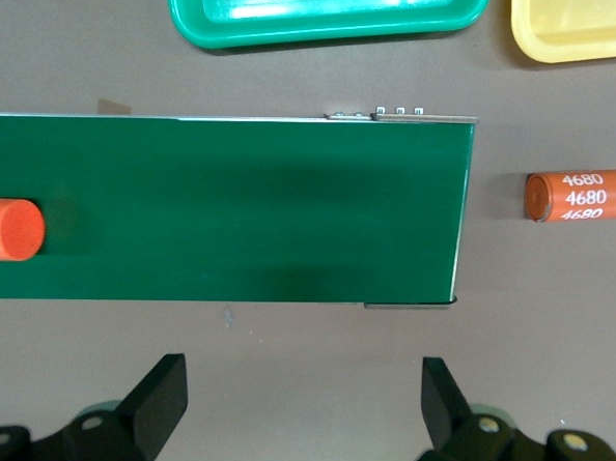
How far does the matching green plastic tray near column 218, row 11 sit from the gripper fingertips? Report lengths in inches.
11.9 inches
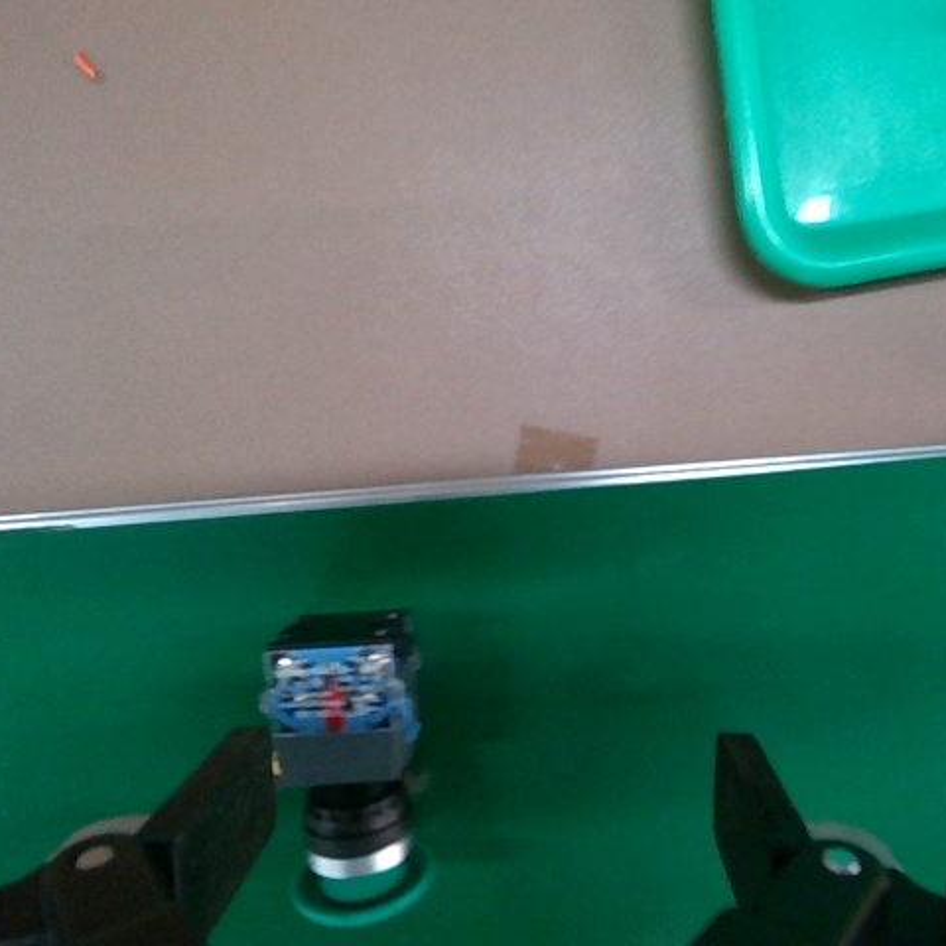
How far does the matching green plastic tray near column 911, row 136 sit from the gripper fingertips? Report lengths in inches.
9.9 inches
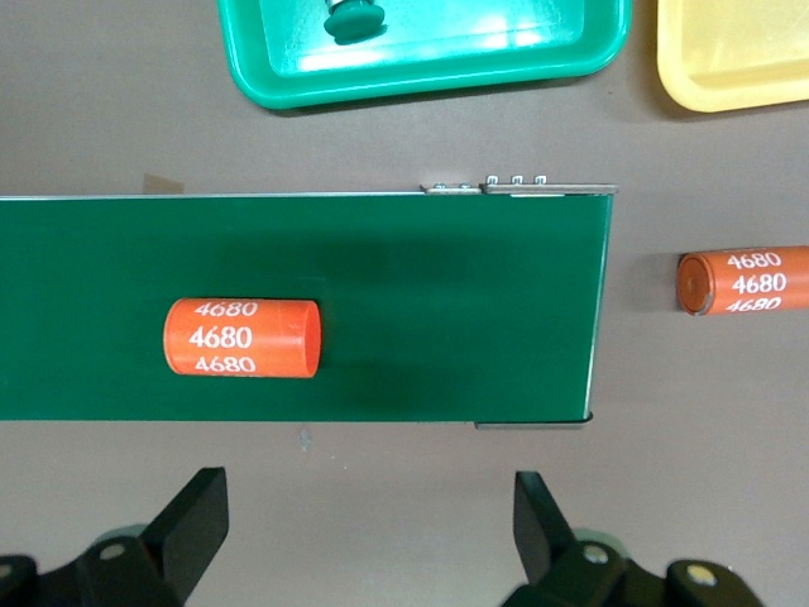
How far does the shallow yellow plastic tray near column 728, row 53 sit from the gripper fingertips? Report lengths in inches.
14.0 inches
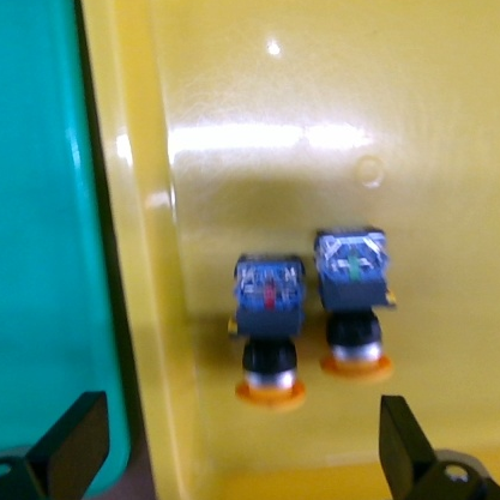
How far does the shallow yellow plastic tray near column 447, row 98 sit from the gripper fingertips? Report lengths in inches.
7.4 inches
